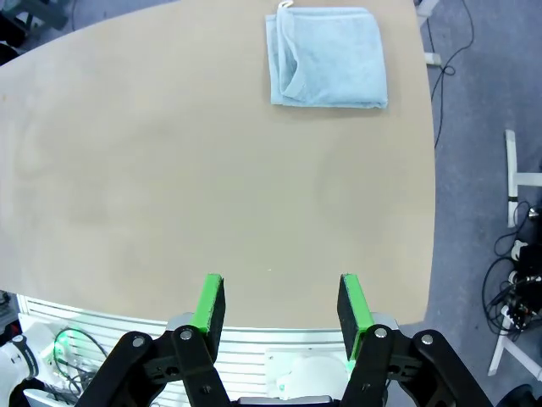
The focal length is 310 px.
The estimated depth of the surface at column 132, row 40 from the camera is 47.7 cm.
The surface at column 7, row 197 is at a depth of 53.6 cm.
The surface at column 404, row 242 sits 46.6 cm from the camera.
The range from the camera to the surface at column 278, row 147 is 47.2 cm.
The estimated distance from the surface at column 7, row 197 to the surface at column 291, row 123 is 68.0 cm.
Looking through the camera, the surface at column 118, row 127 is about 49.3 cm away.
